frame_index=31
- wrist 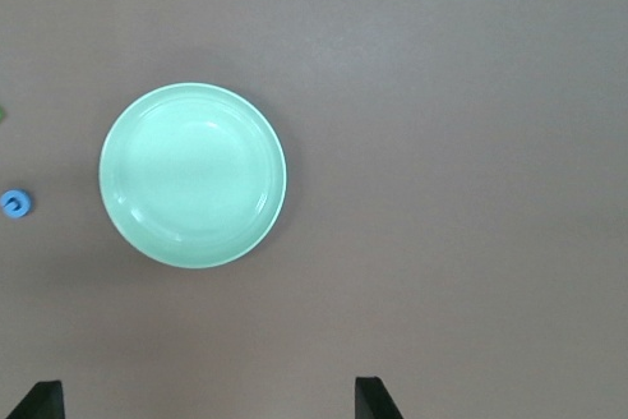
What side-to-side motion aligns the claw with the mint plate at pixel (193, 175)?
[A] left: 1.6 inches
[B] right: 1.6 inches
A
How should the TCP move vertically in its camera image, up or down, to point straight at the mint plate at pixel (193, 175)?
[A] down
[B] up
B
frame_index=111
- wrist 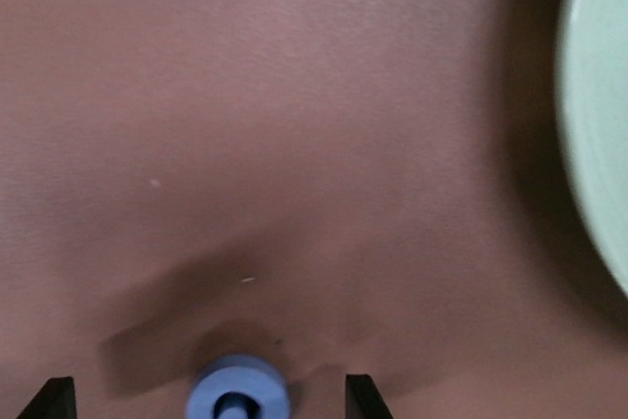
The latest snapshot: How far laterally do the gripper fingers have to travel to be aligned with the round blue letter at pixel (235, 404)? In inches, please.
Right: 0.3 inches.
